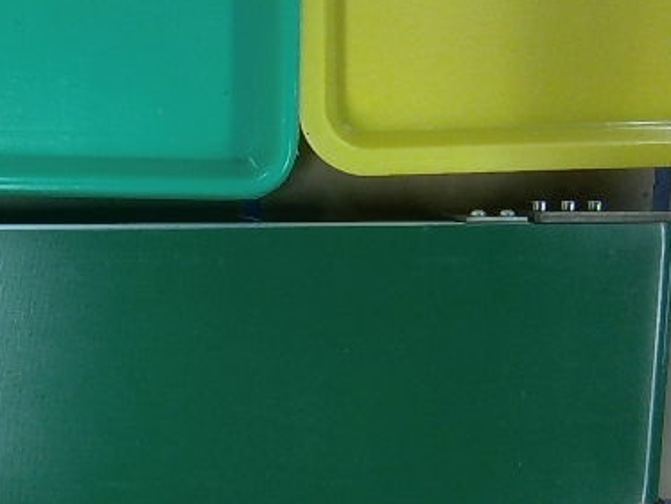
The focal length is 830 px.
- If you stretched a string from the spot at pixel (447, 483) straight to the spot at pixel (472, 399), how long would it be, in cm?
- 4.6 cm.
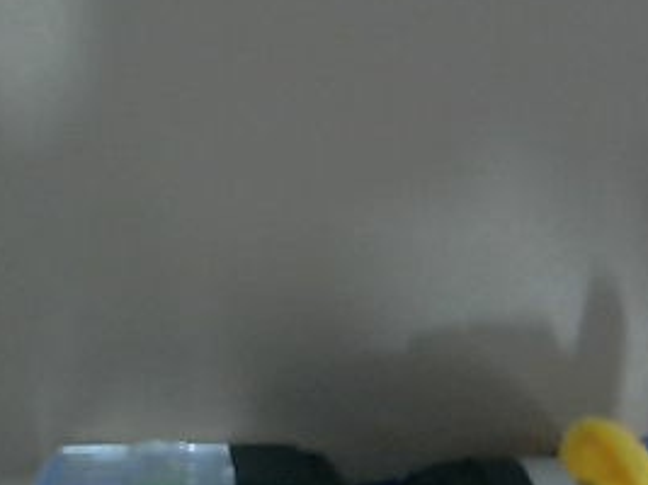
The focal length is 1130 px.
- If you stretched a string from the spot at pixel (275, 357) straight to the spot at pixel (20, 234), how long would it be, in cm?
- 3.8 cm.
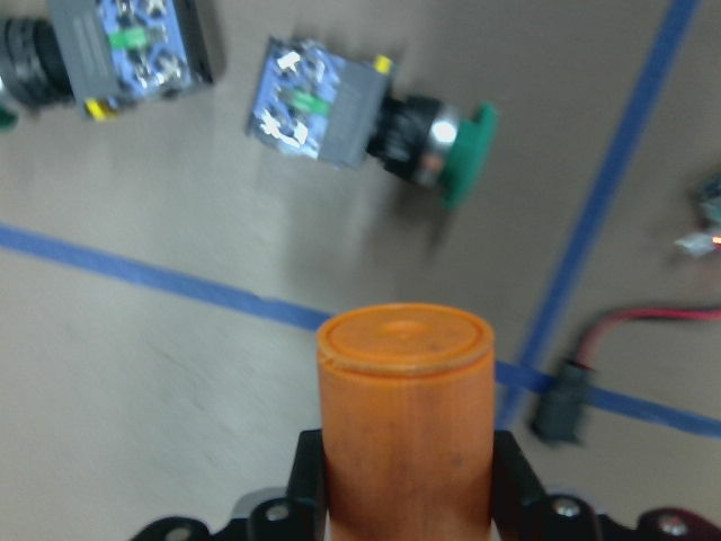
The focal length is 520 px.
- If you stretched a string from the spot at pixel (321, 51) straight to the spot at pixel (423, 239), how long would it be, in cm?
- 8.2 cm.
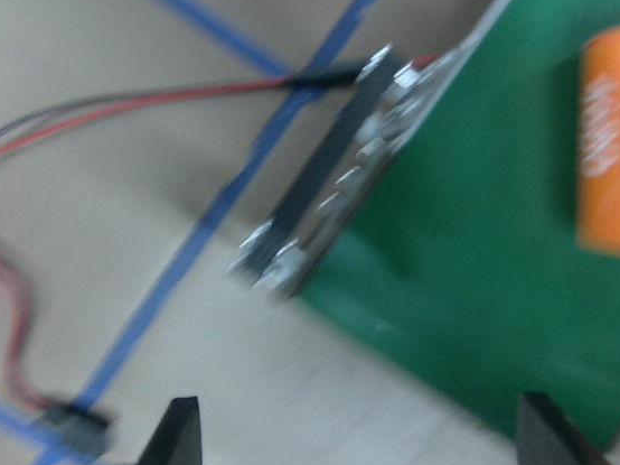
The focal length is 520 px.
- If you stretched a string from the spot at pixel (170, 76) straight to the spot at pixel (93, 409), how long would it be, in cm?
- 18.2 cm.
